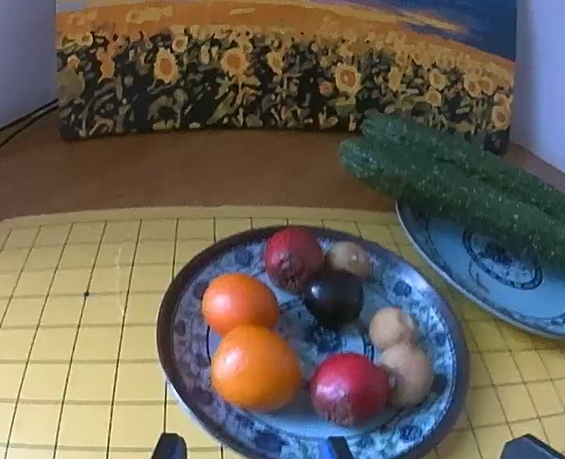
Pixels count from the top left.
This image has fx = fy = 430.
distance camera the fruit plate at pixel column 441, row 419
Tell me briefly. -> Looks like 15.8 centimetres.
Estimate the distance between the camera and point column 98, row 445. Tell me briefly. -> Maybe 14.3 centimetres.
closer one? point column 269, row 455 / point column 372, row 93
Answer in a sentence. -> That would be point column 269, row 455.
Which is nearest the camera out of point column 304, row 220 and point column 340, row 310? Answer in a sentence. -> Point column 340, row 310 is closer.
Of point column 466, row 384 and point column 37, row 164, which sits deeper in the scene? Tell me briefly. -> Looks like point column 37, row 164.
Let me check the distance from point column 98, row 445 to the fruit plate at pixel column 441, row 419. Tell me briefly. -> roughly 14.5 centimetres
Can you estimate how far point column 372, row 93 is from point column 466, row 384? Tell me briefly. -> 32.1 centimetres or so.
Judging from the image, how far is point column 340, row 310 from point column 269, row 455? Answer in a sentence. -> They're about 7.8 centimetres apart.
